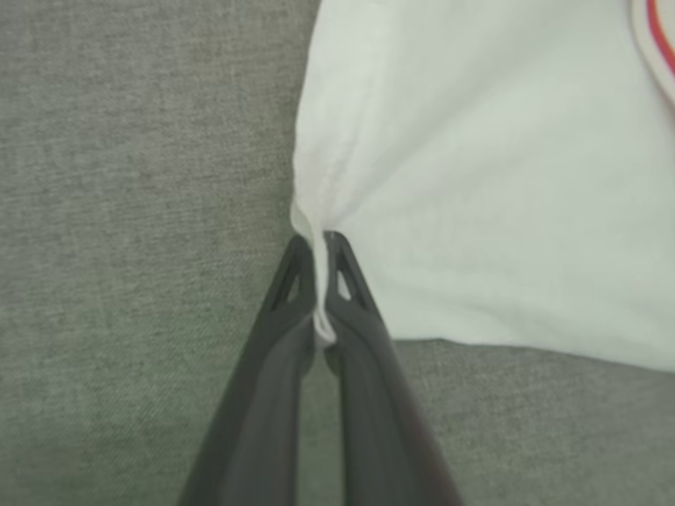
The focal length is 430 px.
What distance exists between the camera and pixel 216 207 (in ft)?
0.33

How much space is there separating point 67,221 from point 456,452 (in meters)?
0.11

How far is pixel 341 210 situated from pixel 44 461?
0.09 meters

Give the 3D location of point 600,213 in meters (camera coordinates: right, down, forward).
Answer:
(0.068, -0.011, 0.115)

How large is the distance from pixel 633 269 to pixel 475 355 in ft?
0.16

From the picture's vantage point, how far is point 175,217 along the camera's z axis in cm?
10.0

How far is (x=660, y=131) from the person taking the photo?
0.12 m

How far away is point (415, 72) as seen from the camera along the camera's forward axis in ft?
0.35

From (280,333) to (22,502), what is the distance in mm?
82

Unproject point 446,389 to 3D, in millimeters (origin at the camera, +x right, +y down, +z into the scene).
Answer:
(26, 33, 110)

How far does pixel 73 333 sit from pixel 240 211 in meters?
0.05

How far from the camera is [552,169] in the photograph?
0.11 metres

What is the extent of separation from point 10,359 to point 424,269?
0.10 metres

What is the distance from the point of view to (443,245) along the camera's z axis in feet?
0.35

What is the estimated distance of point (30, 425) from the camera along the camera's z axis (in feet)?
0.32

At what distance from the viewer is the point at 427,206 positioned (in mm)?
106

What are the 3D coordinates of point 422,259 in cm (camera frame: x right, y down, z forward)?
(2.0, 0.1, 10.6)

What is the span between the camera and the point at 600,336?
11.6 cm

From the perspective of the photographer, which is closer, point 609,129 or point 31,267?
point 31,267

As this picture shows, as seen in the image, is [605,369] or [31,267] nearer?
[31,267]
